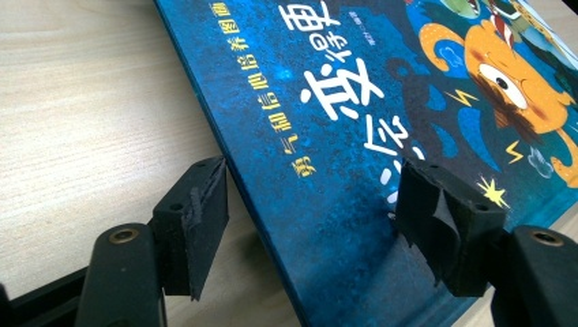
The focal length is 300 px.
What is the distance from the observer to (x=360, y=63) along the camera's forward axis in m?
0.154

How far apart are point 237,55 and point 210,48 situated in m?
0.011

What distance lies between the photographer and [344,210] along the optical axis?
0.325 feet

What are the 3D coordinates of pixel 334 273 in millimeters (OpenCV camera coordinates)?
(14, 33, 88)

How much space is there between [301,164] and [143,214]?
0.069m

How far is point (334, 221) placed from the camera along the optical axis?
0.316 feet

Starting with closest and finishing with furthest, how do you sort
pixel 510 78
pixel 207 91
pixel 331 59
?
pixel 207 91, pixel 331 59, pixel 510 78

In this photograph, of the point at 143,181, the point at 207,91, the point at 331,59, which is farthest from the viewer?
the point at 331,59

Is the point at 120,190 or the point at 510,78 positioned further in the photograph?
the point at 510,78

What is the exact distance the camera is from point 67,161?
120 millimetres

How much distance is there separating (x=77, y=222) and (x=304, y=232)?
87mm

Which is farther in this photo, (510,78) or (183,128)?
(510,78)

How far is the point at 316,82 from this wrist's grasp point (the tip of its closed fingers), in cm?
4.8

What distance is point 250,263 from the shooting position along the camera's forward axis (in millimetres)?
125

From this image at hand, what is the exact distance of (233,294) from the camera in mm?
118

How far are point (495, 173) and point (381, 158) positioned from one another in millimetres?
65

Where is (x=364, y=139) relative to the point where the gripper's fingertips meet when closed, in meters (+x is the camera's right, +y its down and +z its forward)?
(0.022, -0.017, 0.009)

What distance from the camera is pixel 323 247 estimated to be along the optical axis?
0.300 feet

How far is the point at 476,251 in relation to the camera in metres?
0.068

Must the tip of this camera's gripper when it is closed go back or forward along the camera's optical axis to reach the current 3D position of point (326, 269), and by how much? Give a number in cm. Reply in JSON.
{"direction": "back", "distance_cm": 2.5}

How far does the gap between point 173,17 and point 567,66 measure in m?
0.279

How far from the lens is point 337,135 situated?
118 millimetres

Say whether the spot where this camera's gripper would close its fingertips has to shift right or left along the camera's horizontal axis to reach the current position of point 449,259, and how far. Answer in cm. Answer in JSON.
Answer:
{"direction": "right", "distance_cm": 3.0}

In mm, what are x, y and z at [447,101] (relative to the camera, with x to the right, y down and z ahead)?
(88, -34, 163)

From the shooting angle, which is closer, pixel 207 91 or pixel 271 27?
pixel 207 91

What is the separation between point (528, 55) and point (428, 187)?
0.205 m

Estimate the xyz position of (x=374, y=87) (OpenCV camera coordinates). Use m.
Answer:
(0.043, -0.038, 0.147)
